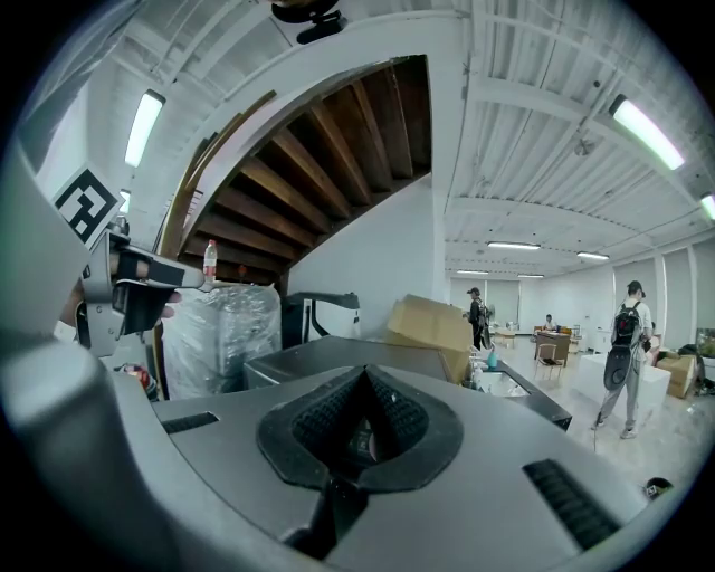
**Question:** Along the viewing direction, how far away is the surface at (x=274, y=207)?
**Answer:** 49 inches

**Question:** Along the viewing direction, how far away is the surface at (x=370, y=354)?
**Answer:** 25 inches

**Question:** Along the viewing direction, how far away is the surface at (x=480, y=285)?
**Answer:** 182 inches

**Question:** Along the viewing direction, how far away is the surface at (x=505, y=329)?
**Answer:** 177 inches

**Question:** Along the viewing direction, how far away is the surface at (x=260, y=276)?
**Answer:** 74 inches

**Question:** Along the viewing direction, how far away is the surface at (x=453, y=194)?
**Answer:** 70 inches

